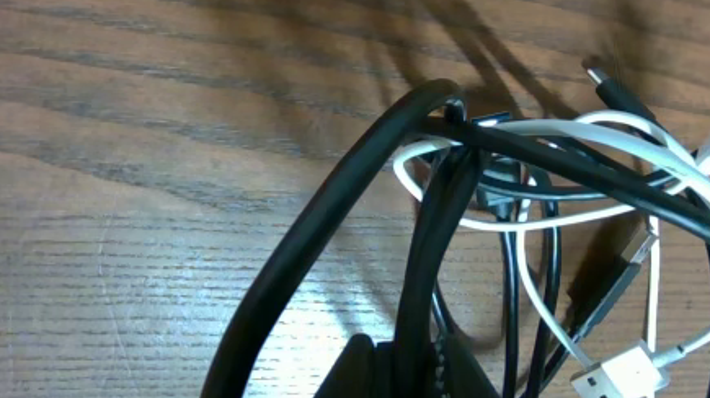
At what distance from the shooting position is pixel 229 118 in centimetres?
15.8

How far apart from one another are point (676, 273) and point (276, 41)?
16.9 cm

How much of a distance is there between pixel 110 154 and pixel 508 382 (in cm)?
15.3

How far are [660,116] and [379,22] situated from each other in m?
0.104

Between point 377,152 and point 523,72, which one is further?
point 523,72

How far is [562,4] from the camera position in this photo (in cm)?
15.9

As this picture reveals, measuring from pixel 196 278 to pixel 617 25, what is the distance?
157mm

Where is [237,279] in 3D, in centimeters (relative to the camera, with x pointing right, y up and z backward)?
(-3.6, -2.5, -17.2)

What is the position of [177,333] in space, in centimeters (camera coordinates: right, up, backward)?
(-5.6, -4.2, -17.5)

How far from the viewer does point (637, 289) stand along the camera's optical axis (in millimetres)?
193

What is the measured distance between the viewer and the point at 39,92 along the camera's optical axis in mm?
150

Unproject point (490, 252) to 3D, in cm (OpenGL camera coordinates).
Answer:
(4.7, -1.8, -18.0)

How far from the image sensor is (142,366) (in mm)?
176

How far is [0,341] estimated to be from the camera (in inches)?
6.65

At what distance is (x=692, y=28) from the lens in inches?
6.56

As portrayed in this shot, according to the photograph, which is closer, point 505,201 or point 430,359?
point 430,359

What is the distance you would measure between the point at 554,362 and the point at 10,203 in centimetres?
18.2

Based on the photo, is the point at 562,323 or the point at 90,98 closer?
the point at 90,98

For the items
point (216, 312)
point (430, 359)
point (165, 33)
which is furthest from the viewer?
point (216, 312)

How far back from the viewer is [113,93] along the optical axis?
0.152m

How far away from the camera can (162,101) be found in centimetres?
15.5

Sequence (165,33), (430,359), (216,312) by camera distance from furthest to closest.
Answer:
(216,312)
(165,33)
(430,359)

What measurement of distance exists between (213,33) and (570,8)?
0.109 m
